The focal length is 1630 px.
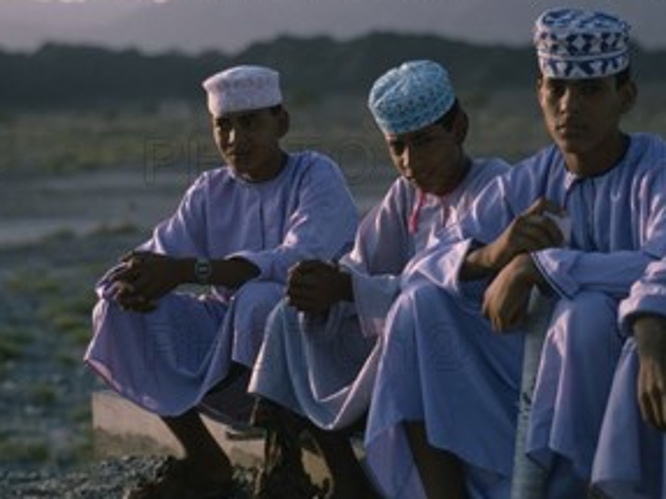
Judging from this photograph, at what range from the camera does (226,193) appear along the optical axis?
695cm

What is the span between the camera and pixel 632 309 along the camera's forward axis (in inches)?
182

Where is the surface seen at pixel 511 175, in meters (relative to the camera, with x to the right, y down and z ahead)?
(0.60, -0.25, 5.48)

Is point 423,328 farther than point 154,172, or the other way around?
point 154,172

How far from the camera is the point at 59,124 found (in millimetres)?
71821

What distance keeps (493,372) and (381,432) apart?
0.41m

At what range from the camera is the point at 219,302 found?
6.70 meters

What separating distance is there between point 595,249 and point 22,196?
28363mm

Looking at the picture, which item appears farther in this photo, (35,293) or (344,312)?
(35,293)

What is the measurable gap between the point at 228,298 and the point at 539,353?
203 cm

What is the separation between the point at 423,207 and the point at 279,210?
3.00ft

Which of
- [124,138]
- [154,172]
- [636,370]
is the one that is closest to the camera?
[636,370]

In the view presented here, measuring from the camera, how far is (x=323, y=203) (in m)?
6.59

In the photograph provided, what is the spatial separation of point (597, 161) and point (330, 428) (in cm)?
133

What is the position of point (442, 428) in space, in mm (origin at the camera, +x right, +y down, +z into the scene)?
(343, 562, 5132)

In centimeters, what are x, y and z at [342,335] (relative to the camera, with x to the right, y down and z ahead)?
(3, 31, 588)

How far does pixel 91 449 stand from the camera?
33.8 feet

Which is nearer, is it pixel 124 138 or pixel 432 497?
pixel 432 497

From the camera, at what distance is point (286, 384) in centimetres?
594

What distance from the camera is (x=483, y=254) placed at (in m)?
5.19

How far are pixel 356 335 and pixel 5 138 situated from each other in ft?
168

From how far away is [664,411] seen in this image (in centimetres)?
435

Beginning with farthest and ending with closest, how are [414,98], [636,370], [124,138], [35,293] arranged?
[124,138] → [35,293] → [414,98] → [636,370]
